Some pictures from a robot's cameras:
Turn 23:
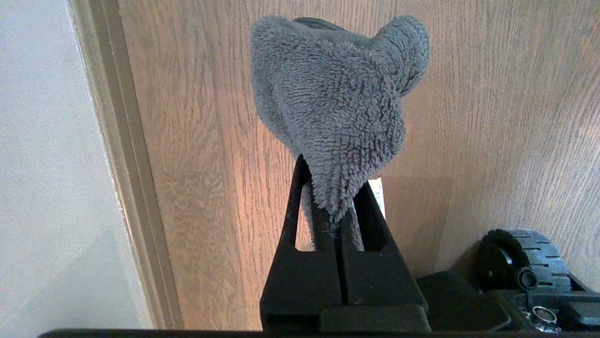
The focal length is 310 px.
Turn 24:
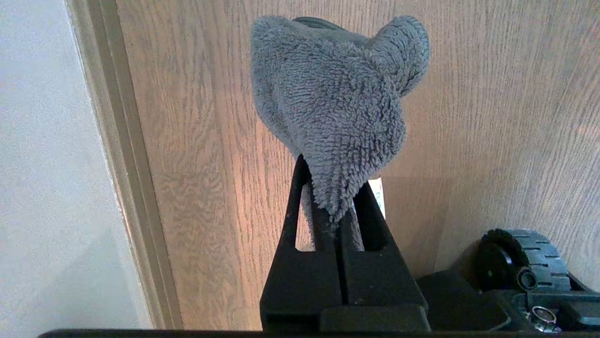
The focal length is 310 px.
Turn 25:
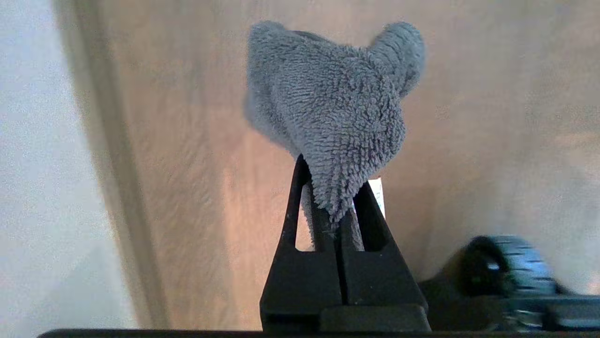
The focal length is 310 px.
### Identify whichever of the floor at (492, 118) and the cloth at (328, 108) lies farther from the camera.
the floor

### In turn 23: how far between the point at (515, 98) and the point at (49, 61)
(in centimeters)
60.3 centimeters

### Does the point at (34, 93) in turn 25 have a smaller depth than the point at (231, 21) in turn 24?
yes

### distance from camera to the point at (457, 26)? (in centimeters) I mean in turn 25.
42.5 centimeters

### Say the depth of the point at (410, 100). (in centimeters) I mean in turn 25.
45.9 centimeters

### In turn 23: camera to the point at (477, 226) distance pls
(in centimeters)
53.0 centimeters

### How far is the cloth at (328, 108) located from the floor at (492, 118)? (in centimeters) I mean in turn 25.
47.2 centimeters

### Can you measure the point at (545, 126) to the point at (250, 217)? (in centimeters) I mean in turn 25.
49.5 centimeters

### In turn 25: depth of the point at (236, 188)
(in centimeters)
49.7 centimeters

